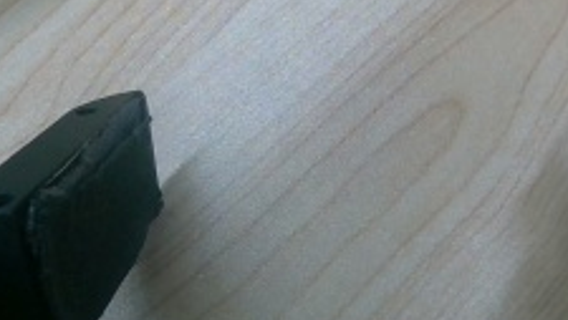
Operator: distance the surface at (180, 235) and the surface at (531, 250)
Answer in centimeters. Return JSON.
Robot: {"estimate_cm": 6}
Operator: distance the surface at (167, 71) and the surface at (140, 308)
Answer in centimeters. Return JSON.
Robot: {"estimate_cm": 5}
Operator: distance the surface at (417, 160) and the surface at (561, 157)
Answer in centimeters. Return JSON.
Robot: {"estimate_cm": 3}
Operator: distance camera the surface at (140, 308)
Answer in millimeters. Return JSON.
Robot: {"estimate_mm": 97}
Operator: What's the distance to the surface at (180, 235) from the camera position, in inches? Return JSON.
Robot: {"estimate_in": 4}
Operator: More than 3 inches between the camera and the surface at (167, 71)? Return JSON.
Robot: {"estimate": true}
